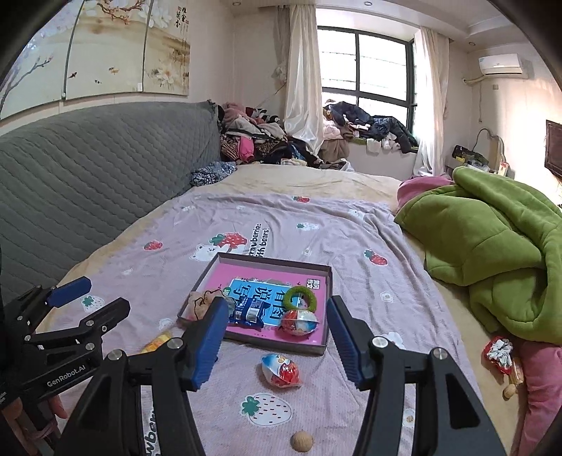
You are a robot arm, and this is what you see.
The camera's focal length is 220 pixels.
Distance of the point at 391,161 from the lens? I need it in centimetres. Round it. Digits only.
242
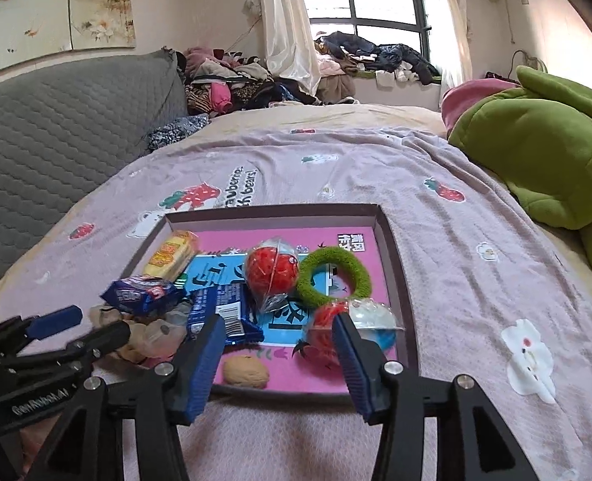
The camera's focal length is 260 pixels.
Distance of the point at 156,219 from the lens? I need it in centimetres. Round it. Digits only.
39
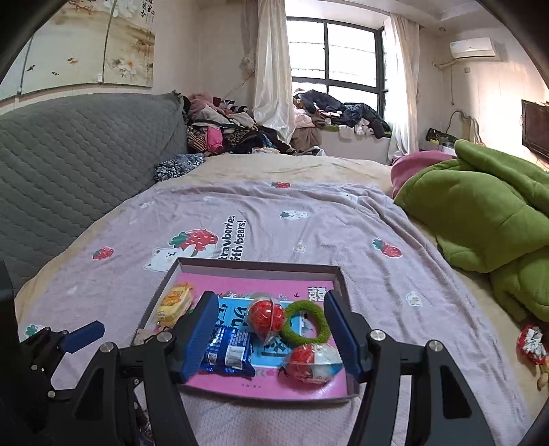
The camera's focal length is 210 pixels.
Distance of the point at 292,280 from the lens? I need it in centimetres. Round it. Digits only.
36
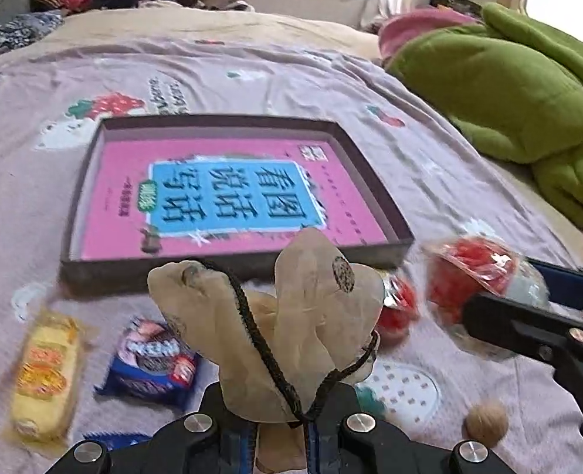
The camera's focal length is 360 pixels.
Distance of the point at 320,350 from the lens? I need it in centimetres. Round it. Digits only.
8
